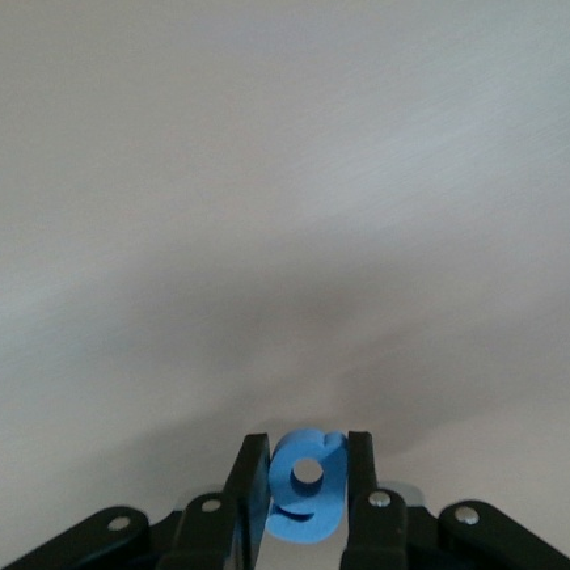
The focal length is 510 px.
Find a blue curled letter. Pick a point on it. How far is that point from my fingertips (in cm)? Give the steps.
Where the fingertips would meet: at (307, 459), depth ≈ 16.4 cm
Blue curled letter: at (307, 509), depth ≈ 14.6 cm
Forward = object depth - fingertip depth = 14.6 - 16.4 = -1.8 cm
Right of the fingertips ≈ 0.1 cm
Down from the fingertips ≈ 0.8 cm
Straight-line distance = √(forward² + right² + down²) = √((-1.8)² + 0.1² + 0.8²) = 2.0 cm
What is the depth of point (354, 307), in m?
0.186
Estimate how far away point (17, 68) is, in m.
0.179
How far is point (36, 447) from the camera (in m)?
0.191
